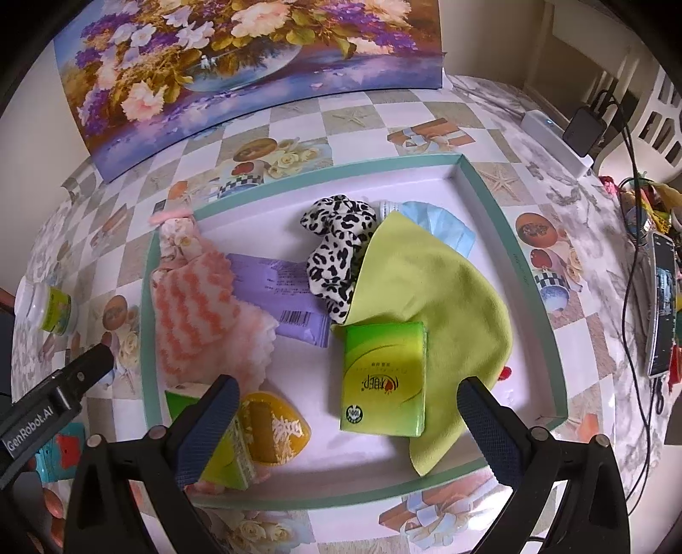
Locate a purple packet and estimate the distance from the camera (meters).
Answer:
[281,293], 0.176 meters

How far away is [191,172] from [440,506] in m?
0.42

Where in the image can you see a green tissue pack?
(383, 379)

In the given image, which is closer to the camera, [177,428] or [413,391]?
[177,428]

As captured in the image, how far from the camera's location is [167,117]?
0.25 m

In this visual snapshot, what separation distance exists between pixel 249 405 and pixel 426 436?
4.11 inches

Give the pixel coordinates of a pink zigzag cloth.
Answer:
(200, 315)

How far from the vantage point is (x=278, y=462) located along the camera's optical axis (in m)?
0.14

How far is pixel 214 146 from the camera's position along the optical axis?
26.5 centimetres

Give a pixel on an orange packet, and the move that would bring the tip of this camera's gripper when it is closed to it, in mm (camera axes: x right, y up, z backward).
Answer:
(273, 426), offset (-44, -38, -9)

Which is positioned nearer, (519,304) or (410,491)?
(410,491)

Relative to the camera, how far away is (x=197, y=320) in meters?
0.13

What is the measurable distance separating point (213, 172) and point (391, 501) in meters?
0.36

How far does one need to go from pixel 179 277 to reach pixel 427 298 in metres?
0.15

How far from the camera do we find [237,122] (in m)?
0.28

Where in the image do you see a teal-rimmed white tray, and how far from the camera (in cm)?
[516, 255], 16.4 cm

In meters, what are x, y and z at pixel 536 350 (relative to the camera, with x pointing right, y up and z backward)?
(0.141, -0.037, -0.153)

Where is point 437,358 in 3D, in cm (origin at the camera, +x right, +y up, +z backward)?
(5.3, -3.4, -14.3)

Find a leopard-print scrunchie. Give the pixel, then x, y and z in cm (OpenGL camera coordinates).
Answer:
(336, 255), at (-0.5, 2.4, -13.9)

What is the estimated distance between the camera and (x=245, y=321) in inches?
5.63

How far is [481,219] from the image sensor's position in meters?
0.19

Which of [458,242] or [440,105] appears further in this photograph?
[440,105]

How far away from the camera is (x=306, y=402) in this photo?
6.46 inches
